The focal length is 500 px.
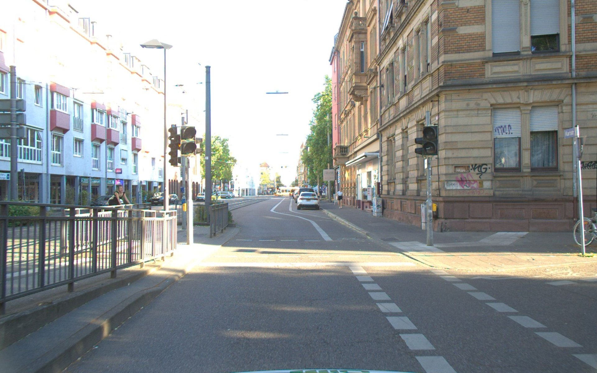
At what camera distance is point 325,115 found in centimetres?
6641

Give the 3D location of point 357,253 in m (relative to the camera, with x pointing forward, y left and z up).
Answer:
(11.83, -1.27, -1.58)

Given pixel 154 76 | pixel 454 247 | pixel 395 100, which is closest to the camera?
pixel 454 247

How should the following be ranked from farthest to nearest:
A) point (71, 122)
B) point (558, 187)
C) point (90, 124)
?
point (90, 124)
point (71, 122)
point (558, 187)

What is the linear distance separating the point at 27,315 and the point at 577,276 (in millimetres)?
8239

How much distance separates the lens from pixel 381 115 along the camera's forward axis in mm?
28970

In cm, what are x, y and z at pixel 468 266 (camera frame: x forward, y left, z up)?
(958, -316, -152)

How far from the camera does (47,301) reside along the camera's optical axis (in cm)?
514

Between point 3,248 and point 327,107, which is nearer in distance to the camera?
point 3,248

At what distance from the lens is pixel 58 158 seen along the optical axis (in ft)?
140

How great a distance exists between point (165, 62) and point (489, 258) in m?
8.10

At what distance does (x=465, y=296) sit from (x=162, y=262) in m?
5.73

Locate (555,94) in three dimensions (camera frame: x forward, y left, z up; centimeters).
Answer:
(1632, -819, 276)

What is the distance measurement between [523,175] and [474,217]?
206 cm

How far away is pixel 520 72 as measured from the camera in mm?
16565

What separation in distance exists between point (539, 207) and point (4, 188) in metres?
39.1

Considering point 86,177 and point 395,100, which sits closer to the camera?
point 395,100

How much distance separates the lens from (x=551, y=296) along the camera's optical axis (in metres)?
6.93

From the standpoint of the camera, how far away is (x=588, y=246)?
12299mm

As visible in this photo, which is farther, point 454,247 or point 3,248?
point 454,247

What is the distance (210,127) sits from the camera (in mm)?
21693

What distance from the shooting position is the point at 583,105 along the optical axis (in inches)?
635

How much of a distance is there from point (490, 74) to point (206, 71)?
11.5 m
